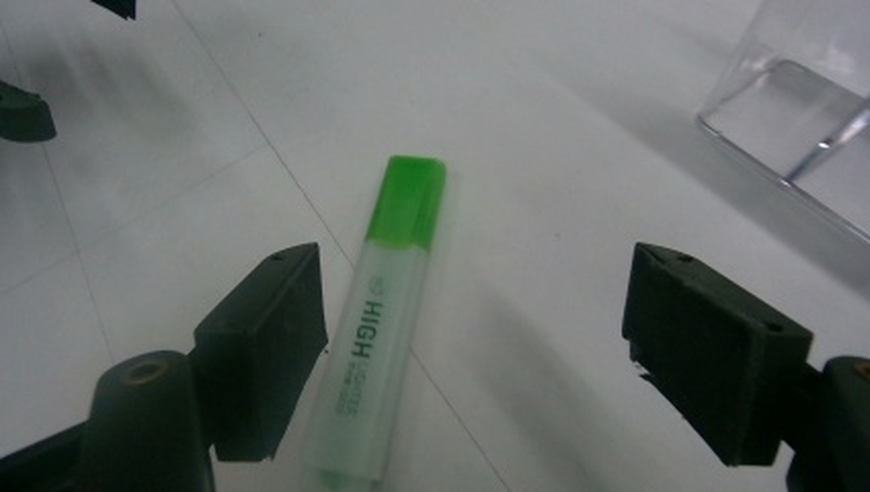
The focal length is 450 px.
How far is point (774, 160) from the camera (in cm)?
17.3
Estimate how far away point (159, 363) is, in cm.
6.4
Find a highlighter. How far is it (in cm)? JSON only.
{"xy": [380, 329], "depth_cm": 14.3}
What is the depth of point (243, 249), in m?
0.181
